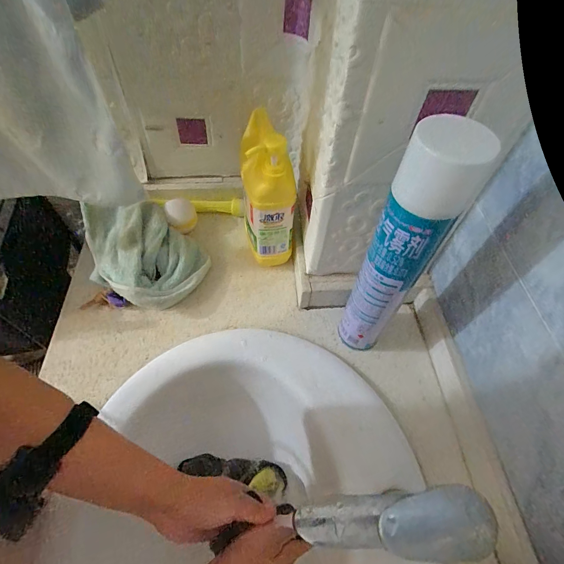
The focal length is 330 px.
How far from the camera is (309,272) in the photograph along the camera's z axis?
0.525 metres

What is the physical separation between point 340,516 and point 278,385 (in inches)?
8.31

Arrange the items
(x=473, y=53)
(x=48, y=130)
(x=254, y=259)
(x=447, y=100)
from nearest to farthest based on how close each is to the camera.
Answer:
1. (x=473, y=53)
2. (x=447, y=100)
3. (x=48, y=130)
4. (x=254, y=259)

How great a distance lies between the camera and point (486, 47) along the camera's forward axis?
27.2 cm

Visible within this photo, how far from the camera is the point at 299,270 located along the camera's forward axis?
0.540 metres

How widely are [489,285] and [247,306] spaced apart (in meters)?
0.347

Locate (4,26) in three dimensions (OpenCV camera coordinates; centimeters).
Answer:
(-25.0, -23.0, 29.7)

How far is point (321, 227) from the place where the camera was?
44.1cm

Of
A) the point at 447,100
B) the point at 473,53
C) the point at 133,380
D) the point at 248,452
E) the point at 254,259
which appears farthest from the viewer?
the point at 254,259

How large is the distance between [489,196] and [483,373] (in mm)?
220

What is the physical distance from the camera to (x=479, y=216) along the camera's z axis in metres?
0.412

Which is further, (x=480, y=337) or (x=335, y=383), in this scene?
(x=335, y=383)

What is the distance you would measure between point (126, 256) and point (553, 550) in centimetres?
63.9

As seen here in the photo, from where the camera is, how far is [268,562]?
322mm

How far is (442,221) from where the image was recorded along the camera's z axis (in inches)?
11.06

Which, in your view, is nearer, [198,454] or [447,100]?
[447,100]

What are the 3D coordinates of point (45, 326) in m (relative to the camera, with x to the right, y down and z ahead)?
(-0.424, 0.080, 0.592)

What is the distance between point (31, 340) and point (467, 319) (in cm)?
70.7

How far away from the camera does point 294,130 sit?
1.857 feet

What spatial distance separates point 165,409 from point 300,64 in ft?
1.751

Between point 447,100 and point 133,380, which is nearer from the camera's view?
point 447,100

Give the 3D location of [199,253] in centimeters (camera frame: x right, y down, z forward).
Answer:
(-14.1, -4.8, 56.3)

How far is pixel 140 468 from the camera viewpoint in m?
0.324
